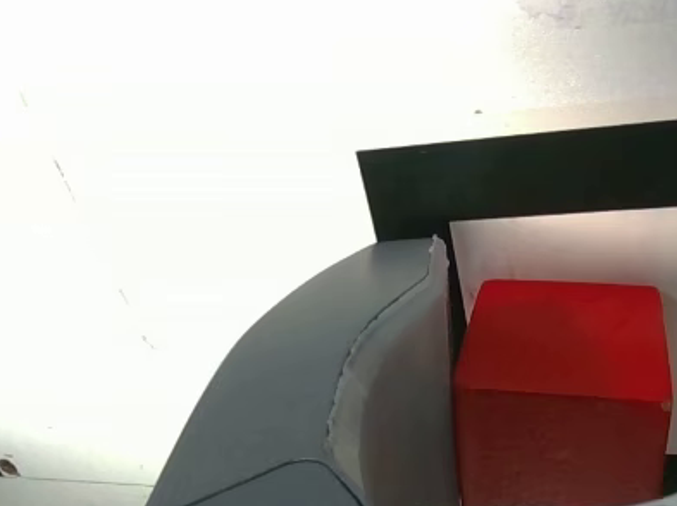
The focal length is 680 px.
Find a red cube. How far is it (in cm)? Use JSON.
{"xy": [564, 382], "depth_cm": 12.7}
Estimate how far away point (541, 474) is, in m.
0.134
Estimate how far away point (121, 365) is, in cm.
20.1
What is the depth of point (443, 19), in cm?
12.9
